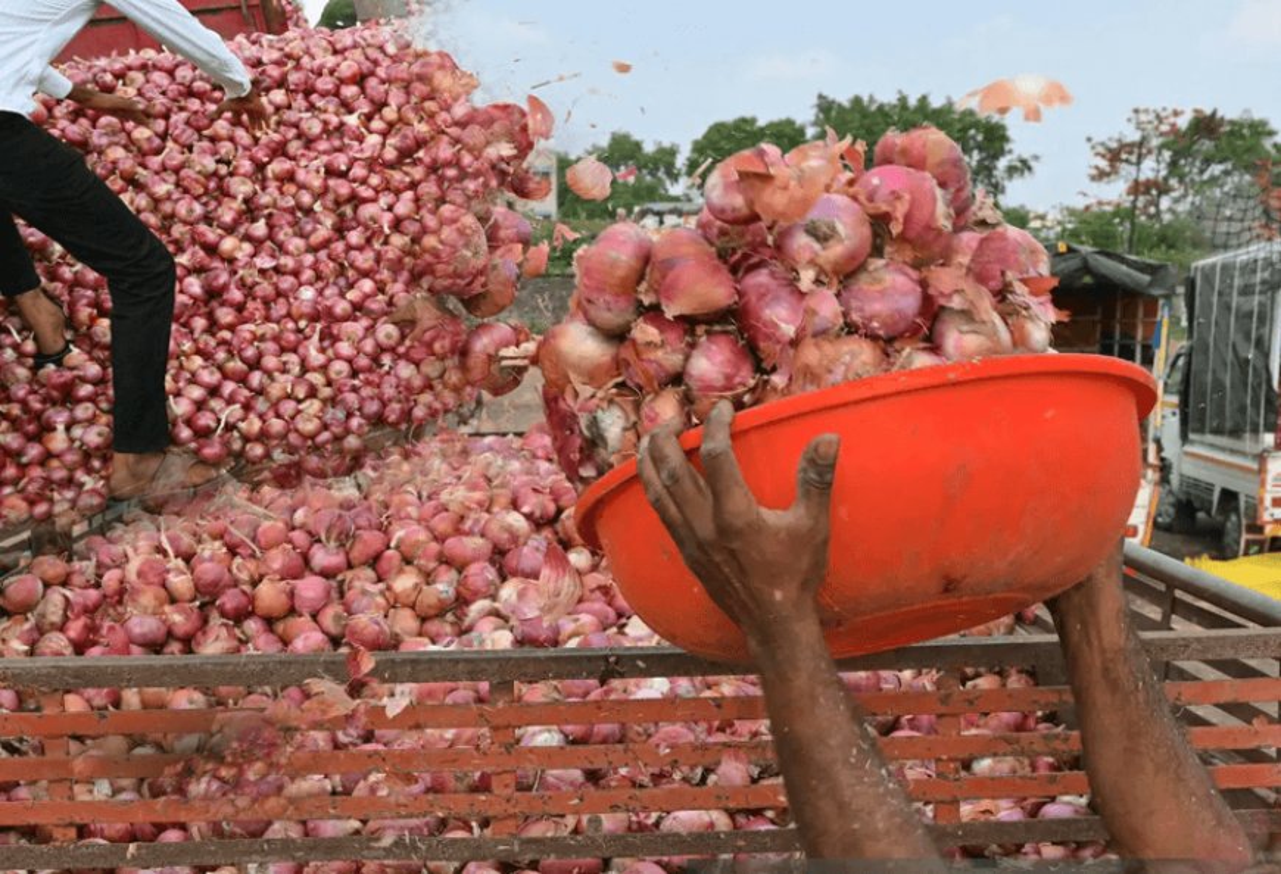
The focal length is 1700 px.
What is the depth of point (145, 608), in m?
1.910
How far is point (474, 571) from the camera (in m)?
1.970
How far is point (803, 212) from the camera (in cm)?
131.9
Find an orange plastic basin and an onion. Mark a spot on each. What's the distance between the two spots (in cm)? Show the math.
Orange plastic basin: at (913, 496), depth ≈ 122.3 cm
Onion: at (611, 277), depth ≈ 136.8 cm
Difference in the image plane ≈ 27.9 cm
Depth difference = 136.8 - 122.3 = 14.5 cm
Total distance = √(difference in the image plane² + depth difference²) = √(27.9² + 14.5²) = 31.4 cm
